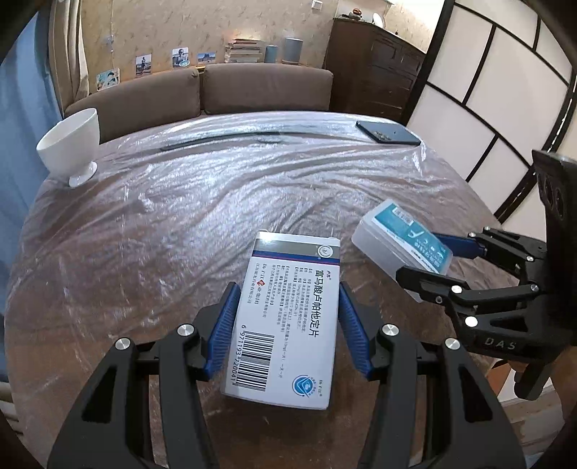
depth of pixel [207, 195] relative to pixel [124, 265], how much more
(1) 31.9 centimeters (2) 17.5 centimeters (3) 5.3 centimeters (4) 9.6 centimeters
(3) 5.3 centimeters
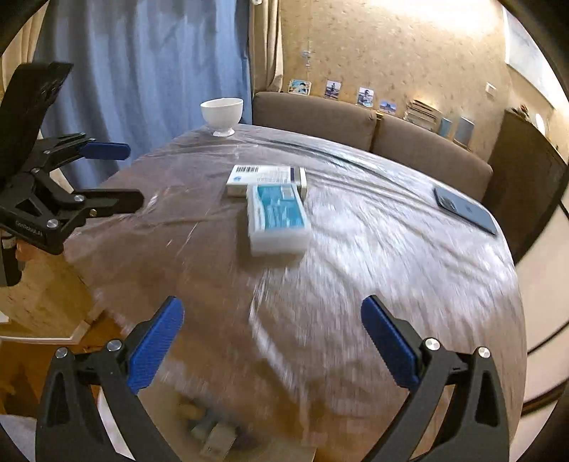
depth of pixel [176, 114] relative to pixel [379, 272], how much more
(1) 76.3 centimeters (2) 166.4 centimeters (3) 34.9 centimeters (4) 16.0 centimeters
(1) 76.3 centimeters
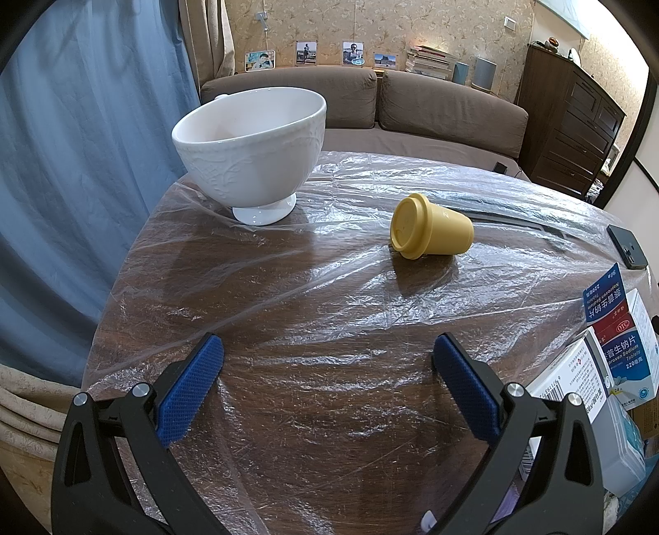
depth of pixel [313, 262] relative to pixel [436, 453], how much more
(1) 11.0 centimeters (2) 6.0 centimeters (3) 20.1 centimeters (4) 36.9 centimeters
(2) 6.0 centimeters
